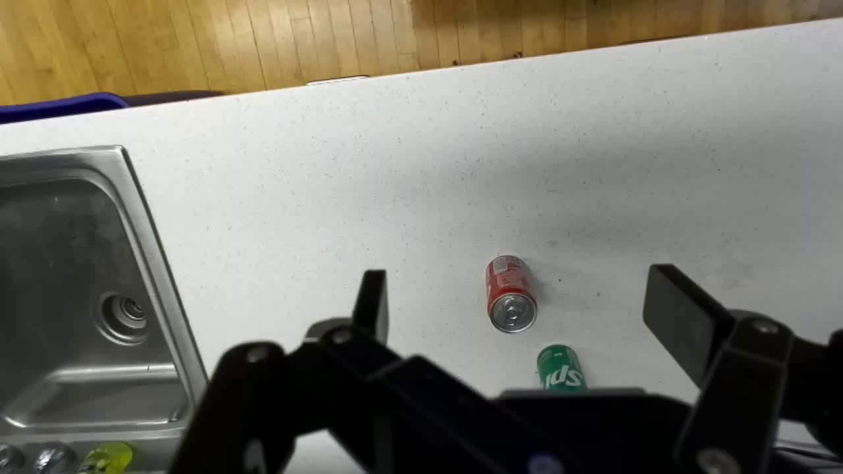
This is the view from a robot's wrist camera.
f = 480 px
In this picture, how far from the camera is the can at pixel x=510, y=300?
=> About 548 mm from the camera.
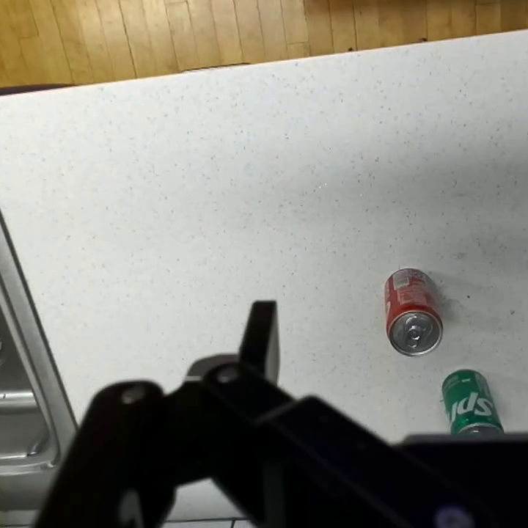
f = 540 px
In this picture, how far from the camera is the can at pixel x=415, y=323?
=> About 539 mm from the camera.
